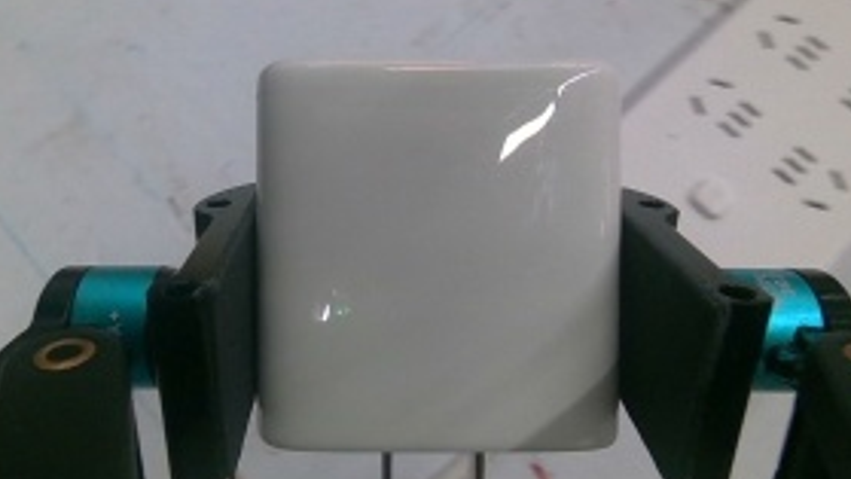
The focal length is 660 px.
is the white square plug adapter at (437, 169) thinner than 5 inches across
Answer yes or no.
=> yes
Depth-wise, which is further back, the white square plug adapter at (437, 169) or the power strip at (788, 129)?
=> the power strip
